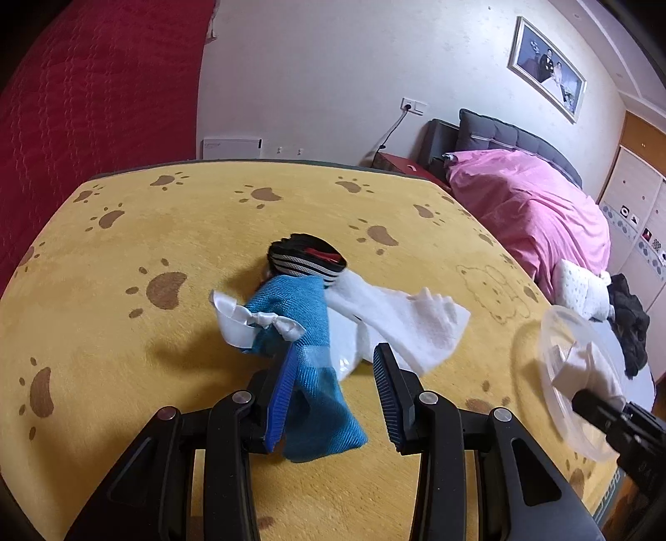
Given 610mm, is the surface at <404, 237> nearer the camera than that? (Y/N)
Y

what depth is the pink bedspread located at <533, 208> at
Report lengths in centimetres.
Roughly 80.8cm from the viewpoint.

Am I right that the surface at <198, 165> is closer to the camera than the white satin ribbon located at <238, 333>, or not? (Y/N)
N

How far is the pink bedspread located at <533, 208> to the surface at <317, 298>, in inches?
roughly 44.5in

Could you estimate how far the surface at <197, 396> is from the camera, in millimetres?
Close to 135mm.

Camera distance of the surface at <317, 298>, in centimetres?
Looks like 14.3cm.

